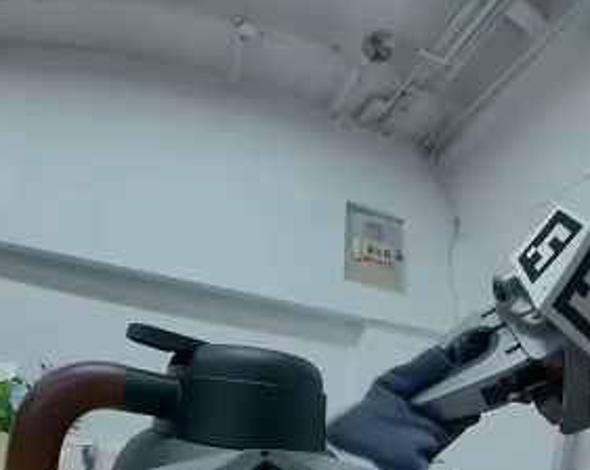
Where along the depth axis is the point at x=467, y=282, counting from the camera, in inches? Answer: about 89.3 inches
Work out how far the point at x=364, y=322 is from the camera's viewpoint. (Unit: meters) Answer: about 1.975 meters
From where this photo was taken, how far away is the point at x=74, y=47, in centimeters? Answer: about 209.5 centimeters
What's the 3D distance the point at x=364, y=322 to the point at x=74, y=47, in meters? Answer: about 3.046 meters
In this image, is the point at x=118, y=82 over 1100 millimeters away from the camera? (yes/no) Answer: yes
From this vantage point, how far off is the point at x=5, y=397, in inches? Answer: about 12.1 inches
